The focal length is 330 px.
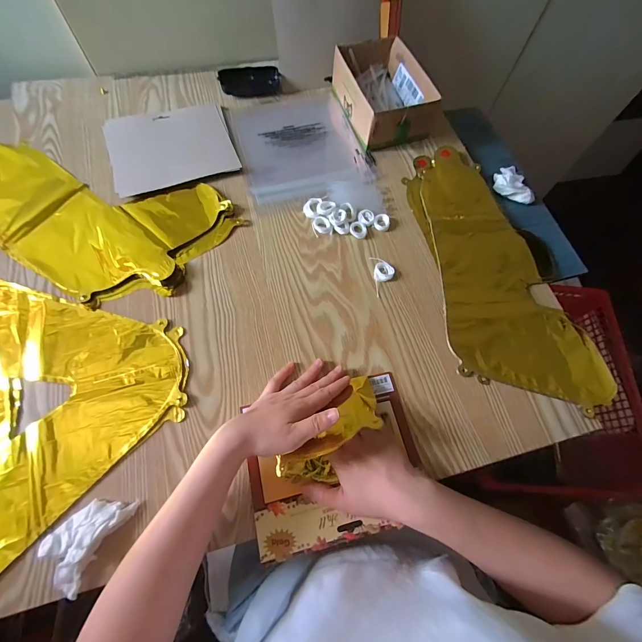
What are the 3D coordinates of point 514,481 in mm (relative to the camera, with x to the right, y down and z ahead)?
(358, 297, 608)

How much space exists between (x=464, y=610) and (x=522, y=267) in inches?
17.38

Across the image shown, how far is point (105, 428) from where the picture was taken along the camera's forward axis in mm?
384

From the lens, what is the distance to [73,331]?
1.409 ft

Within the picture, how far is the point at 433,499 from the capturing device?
324 millimetres

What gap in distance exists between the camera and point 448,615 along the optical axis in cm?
22.1

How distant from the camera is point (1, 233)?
0.48m

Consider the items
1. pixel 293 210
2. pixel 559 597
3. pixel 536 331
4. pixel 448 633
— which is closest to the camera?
pixel 448 633

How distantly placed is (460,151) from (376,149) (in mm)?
150

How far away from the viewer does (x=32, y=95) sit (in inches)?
23.72

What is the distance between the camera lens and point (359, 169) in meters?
0.57

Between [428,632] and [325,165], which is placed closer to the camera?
[428,632]

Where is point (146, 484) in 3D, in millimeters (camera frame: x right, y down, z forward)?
(-195, 182, 368)

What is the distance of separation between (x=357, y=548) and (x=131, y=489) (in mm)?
258

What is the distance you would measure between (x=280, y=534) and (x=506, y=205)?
60.6 cm

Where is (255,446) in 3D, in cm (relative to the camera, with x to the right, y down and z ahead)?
(-6.4, 12.3, 32.3)

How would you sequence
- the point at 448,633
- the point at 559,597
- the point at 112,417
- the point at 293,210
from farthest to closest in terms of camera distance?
the point at 293,210, the point at 112,417, the point at 559,597, the point at 448,633

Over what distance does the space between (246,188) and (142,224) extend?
0.17 meters

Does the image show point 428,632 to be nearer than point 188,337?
Yes

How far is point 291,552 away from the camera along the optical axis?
0.34m

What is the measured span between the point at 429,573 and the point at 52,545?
0.37 metres

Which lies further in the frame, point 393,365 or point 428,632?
point 393,365

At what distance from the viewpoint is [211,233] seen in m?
0.50
